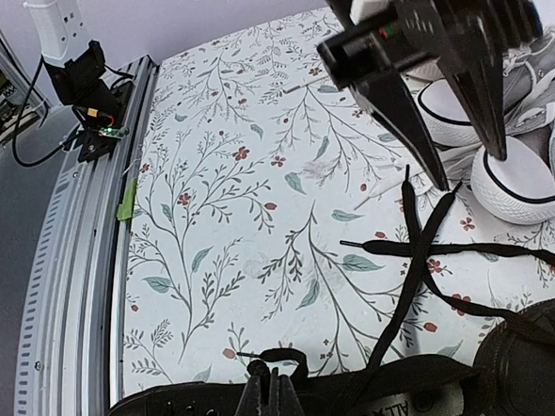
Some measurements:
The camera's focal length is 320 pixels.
With a depth crop keeping only points farther than some threshold, which of the printed insole near (401, 414) or the shoe near (526, 65) could be kept while the other is removed? The shoe
If the shoe near (526, 65) and the printed insole near (401, 414) got mixed up and traded places, where would the shoe near (526, 65) sit relative to the printed insole near (401, 414) afterward, left or right? Left
Taking horizontal pixel position as a number rising toward the right, does the printed insole near (401, 414) score lower than the shoe near (526, 65)? Yes
Would the camera flash's light be stronger by the time it reached the printed insole near (401, 414) than at the shoe near (526, 65)? Yes
